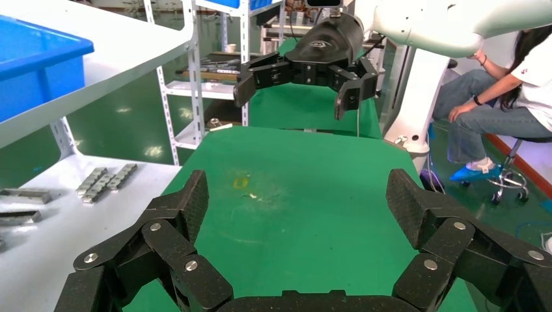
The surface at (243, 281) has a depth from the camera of 0.46 m.
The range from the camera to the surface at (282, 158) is 0.78 m.
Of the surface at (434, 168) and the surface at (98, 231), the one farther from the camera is the surface at (434, 168).
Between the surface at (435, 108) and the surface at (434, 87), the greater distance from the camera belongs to the surface at (435, 108).
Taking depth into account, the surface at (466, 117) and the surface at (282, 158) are 1.62 m apart.
